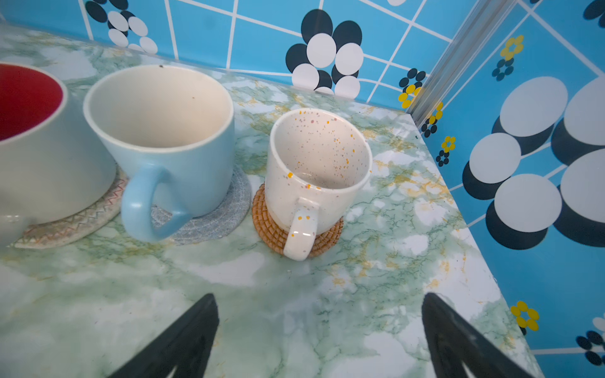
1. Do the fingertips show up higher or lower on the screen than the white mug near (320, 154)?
Lower.
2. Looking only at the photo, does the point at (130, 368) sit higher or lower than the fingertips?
Lower.
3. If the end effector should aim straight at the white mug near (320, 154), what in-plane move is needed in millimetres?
6 to the right, then 11 up
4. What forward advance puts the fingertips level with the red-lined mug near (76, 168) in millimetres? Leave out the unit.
83
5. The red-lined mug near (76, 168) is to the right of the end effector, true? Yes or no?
No.
